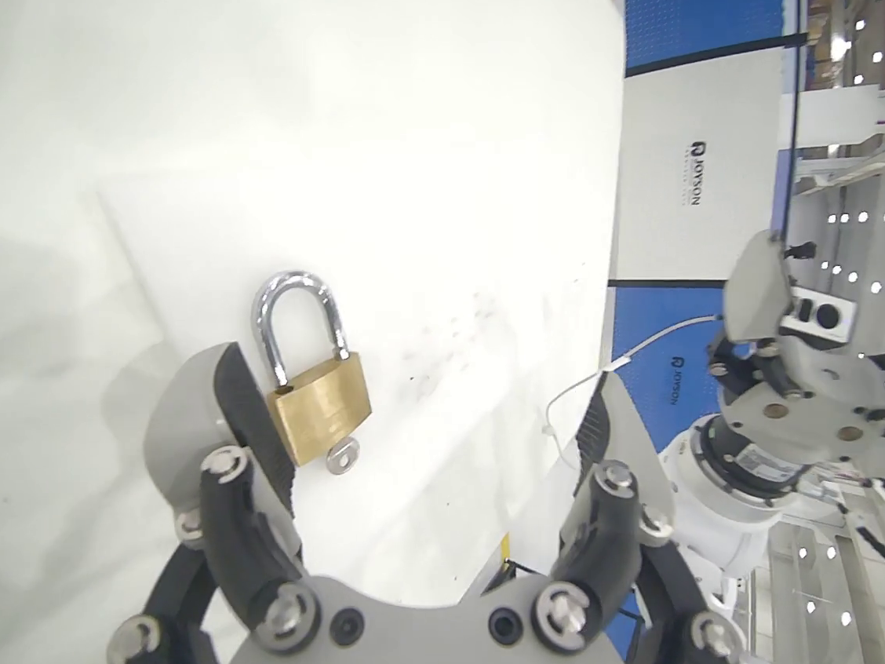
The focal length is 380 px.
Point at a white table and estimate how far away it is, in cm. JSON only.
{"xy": [339, 111], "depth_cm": 15.7}
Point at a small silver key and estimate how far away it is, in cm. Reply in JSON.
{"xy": [339, 457], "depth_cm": 18.7}
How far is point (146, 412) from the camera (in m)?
0.120
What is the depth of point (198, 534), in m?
0.080
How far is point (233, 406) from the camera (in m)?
0.095
